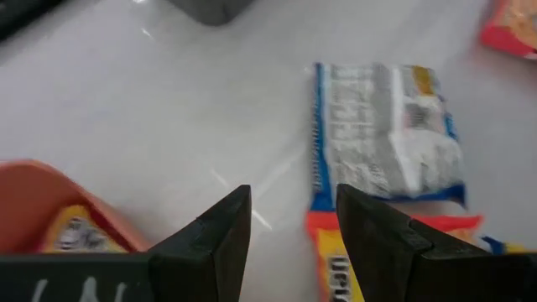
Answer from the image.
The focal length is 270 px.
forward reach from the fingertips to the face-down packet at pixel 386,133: 9.6 centimetres
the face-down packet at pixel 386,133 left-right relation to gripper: right
